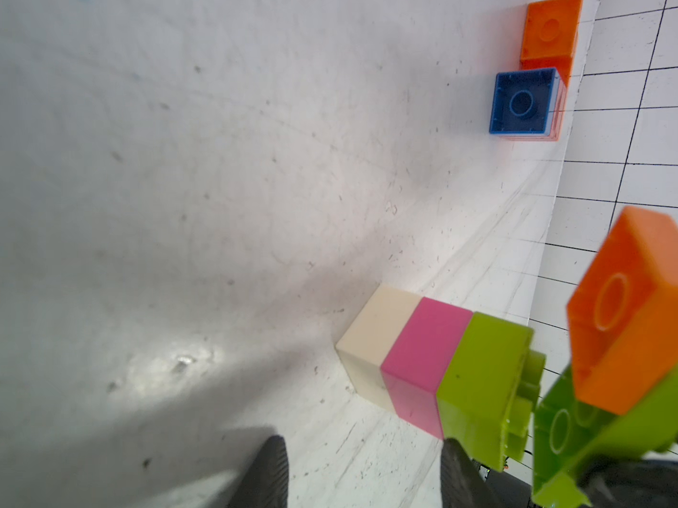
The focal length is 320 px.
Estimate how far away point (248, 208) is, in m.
0.07
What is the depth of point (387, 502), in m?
0.18
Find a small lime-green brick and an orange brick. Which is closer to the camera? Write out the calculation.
Small lime-green brick: pixel (487, 393), depth ≈ 9.1 cm
Orange brick: pixel (650, 306), depth ≈ 5.6 cm
Comparison: 5.6 < 9.1
Answer: orange brick
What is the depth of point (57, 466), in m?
0.05
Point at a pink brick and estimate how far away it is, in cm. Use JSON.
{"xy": [414, 366], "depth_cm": 10.2}
